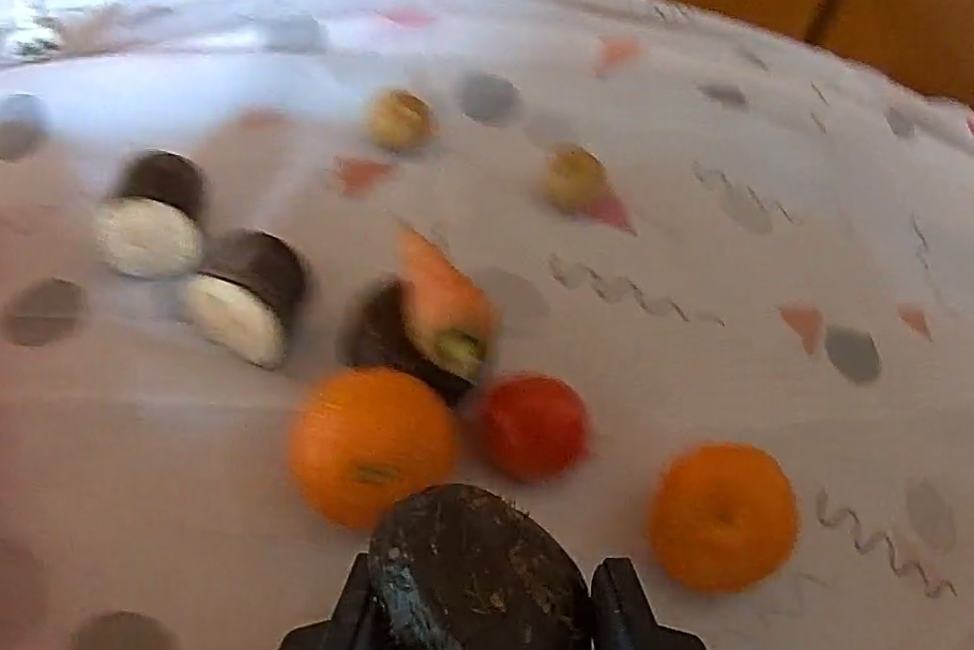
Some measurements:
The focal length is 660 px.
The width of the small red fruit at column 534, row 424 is 2.9 centimetres.
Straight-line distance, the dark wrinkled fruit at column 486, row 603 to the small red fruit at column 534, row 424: 7.9 centimetres.
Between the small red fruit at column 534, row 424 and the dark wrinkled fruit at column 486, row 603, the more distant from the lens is the small red fruit.
